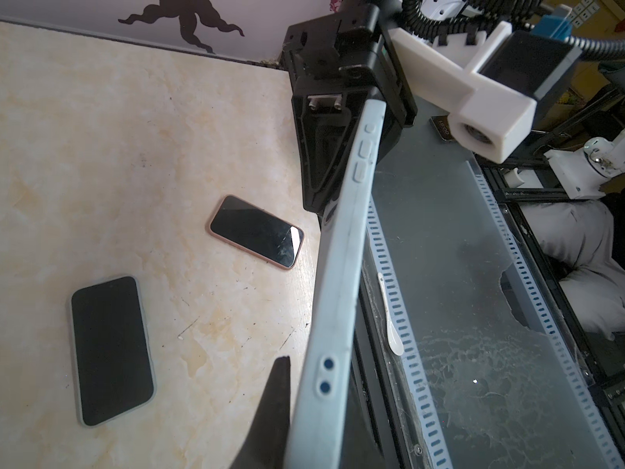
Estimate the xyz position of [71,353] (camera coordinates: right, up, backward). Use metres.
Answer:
(-0.289, -0.133, -0.306)

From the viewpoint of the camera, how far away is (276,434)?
0.062 meters

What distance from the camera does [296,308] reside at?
416 mm

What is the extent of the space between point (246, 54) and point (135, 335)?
634mm

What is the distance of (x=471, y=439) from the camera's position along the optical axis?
0.429m

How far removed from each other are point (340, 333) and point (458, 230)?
2.046ft

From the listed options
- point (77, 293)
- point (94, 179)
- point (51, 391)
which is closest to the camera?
point (51, 391)

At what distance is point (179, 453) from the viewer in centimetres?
30.7

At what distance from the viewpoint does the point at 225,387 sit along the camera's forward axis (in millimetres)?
346

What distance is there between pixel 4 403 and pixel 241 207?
1.124 feet

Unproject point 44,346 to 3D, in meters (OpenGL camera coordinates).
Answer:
(-0.317, -0.124, -0.299)

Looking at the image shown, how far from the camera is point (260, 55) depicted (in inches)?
25.61

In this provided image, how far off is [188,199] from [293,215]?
0.586 feet

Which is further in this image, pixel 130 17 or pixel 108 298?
pixel 130 17

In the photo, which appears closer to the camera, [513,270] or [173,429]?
[173,429]

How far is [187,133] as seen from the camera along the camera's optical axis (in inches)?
18.42

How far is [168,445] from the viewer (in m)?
0.306

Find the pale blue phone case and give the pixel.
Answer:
[345, 259]
